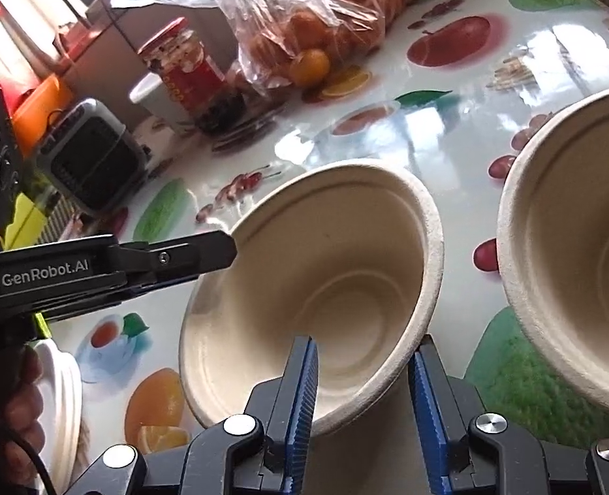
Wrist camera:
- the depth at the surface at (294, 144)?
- 333 millimeters.
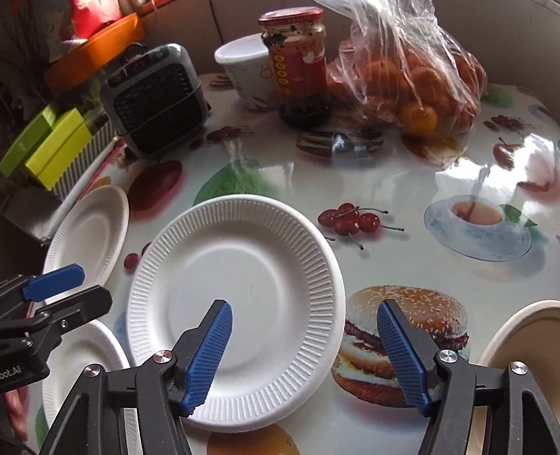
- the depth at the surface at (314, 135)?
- 278 millimeters.
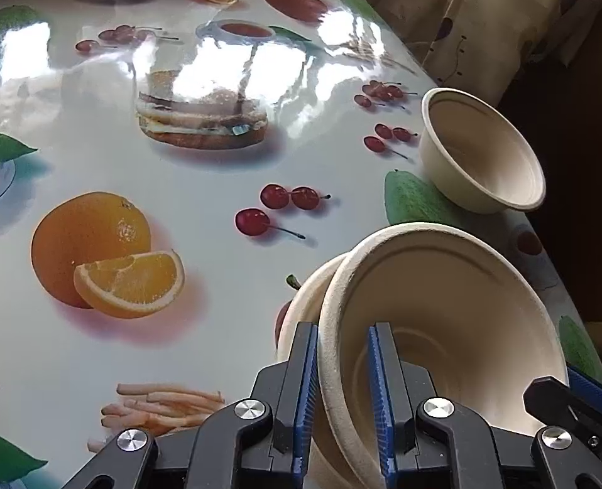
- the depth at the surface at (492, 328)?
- 177 millimeters.
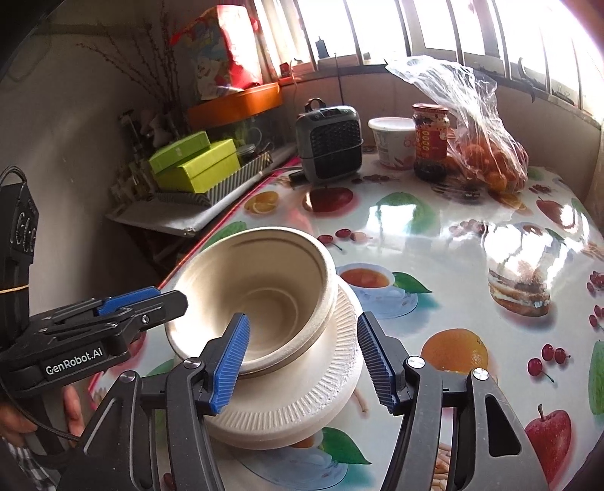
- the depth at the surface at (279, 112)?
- 636 millimeters.
